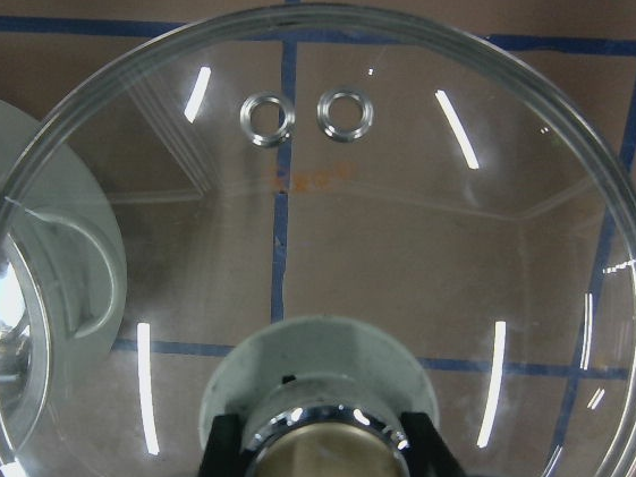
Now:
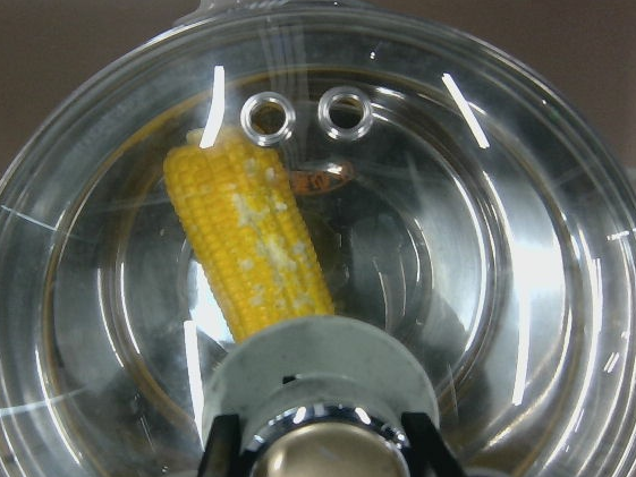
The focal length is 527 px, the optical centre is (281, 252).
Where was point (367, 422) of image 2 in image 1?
moved
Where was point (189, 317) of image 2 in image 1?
out of view
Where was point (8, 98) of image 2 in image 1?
out of view
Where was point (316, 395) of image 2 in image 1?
moved
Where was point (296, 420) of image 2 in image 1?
moved
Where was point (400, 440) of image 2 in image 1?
moved
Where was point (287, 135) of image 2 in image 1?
moved
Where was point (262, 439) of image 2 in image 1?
moved
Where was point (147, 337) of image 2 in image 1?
out of view
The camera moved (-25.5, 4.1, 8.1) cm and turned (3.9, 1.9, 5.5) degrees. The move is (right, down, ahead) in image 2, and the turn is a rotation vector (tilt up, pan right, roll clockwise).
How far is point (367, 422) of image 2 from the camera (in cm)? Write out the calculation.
Same point in image 1: it moved, so can't triangulate
Depth by eye ≈ 12.8 cm
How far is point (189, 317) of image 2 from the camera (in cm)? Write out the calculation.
Same point in image 1: out of view, so can't triangulate
Depth by eye ≈ 28.5 cm
